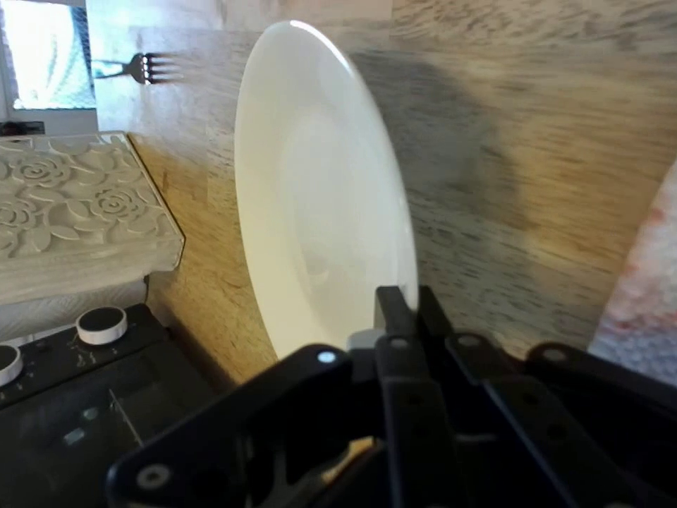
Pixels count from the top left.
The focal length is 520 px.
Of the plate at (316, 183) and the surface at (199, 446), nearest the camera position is the surface at (199, 446).
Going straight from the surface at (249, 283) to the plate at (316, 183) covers 16.3 cm.
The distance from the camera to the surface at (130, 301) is 54.1 cm.
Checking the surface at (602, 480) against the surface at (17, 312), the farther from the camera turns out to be the surface at (17, 312).
